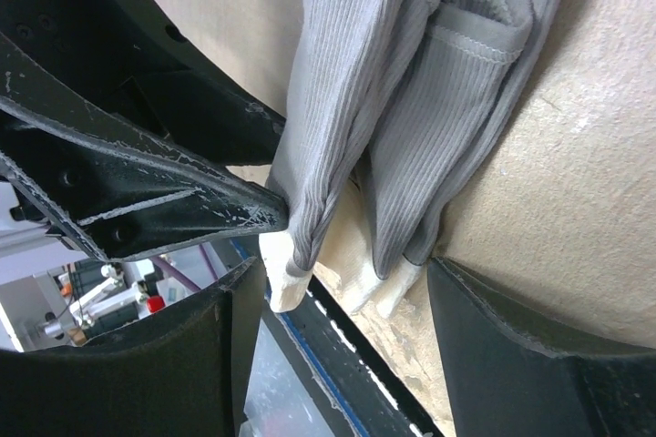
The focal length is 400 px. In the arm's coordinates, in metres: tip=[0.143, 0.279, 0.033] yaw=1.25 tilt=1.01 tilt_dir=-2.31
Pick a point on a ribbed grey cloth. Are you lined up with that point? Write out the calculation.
Ribbed grey cloth: at (362, 34)
Where the gripper would land if lowered straight down: (366, 257)
Gap right in the image: about 0.014 m
Gap up in the image: about 0.081 m
Image right, in the arm's axes = (cos(yaw), sin(yaw)) = (cos(1.25), sin(1.25)) = (0.315, 0.949)
Image up, in the arm's axes = (-sin(yaw), cos(yaw)) = (-0.949, 0.315)
Move = gap right * image right + gap up * image up = 0.014 * (0.315, 0.949) + 0.081 * (-0.949, 0.315) = (-0.072, 0.039) m
New position = tip + move = (0.143, 0.279) + (-0.072, 0.039) = (0.071, 0.318) m
Length of the move = sqrt((-0.072)^2 + 0.039^2) = 0.082 m
Lined up (within 0.02 m)? 0.082 >= 0.02, so no
